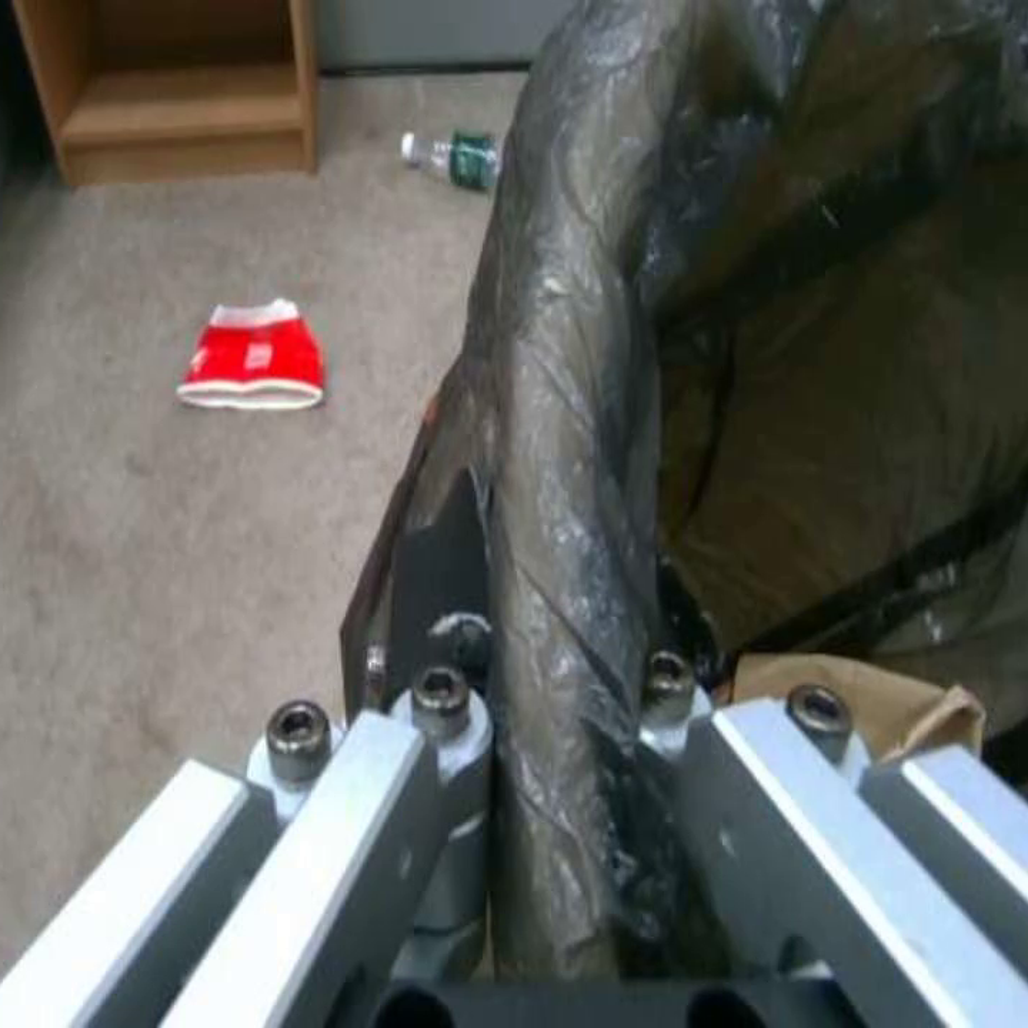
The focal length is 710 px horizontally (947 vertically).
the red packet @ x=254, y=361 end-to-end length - 6 inches.
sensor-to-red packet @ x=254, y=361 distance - 31 inches.
